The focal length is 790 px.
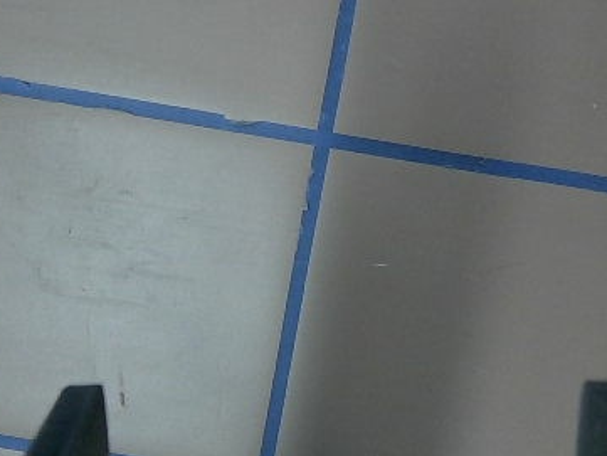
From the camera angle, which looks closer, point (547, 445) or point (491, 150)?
point (491, 150)

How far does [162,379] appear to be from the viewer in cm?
51.8

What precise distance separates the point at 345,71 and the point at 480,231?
0.430 feet

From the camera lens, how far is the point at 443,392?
0.519 m

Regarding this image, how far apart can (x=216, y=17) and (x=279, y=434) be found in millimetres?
272

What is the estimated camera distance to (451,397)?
0.520 m

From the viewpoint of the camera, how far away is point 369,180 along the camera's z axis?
0.493 meters

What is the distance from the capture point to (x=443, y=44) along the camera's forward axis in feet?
1.566

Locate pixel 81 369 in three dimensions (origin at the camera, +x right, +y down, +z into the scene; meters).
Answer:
(-0.146, 0.093, 0.517)

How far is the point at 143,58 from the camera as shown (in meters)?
0.479

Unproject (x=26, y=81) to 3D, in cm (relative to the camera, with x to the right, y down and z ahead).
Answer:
(-17.2, -9.1, 48.2)

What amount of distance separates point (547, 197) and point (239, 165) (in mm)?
193

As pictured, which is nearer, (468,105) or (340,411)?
(468,105)

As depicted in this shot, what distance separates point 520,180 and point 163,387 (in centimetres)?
26.5

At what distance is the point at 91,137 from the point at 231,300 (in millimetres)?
136

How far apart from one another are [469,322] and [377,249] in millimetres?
77

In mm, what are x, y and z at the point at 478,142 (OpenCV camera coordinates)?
(108, -53, 488)

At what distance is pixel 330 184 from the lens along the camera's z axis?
49.4cm

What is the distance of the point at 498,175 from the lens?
1.615ft

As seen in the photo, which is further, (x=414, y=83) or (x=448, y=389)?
(x=448, y=389)

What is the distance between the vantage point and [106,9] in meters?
0.474
